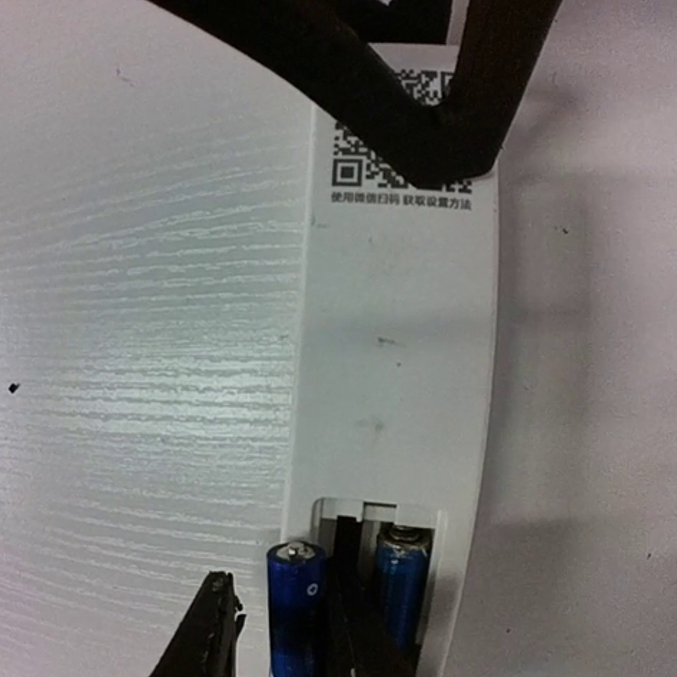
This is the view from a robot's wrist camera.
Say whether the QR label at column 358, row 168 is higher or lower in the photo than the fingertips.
Higher.
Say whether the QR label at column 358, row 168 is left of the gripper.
No.
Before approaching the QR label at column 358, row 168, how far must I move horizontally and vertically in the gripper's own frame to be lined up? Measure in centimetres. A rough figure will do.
Right: 1 cm, then up: 8 cm.
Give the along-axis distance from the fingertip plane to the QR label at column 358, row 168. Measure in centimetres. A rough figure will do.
~3 cm.
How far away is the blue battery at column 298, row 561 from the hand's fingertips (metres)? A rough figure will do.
~0.02 m.
